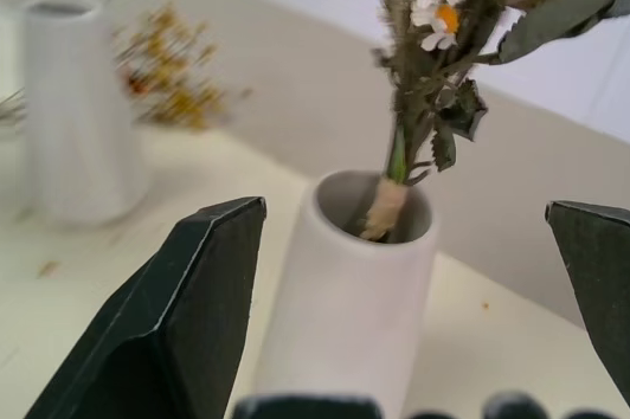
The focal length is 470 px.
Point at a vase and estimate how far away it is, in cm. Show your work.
Location: (342, 336)
Edge pixels: (283, 274), (423, 312)
Apparent size = sqrt((423 - 283)^2 + (312 - 274)^2) = 145 px
Real size: about 5.9 cm
Distance from the camera = focal length * real size / apparent size = 470 * 5.9 / 145 = 19.1 cm
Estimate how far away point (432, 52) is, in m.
0.160
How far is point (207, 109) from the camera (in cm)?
50.1
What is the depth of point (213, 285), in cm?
7.2
